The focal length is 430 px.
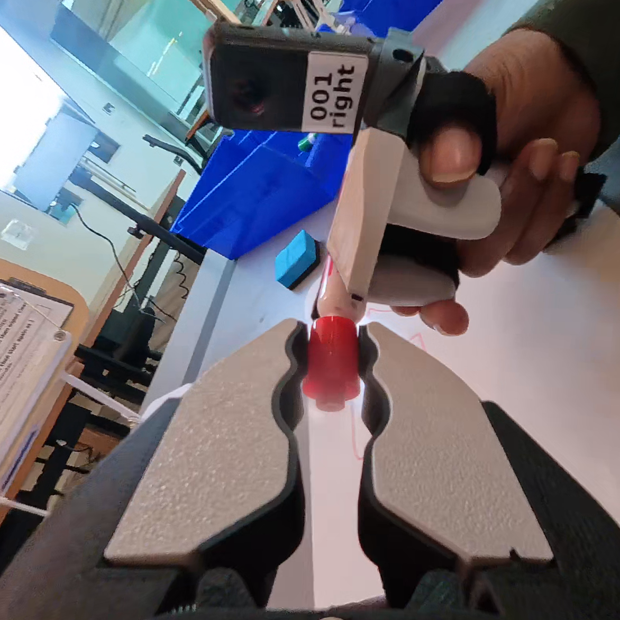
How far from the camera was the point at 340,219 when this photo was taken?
14.0cm

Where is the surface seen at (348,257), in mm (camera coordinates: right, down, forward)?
(12, -14, 130)

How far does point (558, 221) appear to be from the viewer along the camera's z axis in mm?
190

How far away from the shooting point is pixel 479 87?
0.494ft

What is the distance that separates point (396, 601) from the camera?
0.18m

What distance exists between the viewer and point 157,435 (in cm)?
8.4

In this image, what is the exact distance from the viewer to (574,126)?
0.20m

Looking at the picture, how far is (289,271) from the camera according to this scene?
0.46m

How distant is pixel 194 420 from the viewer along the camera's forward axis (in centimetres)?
8.7

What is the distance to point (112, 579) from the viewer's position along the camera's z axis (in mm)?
58
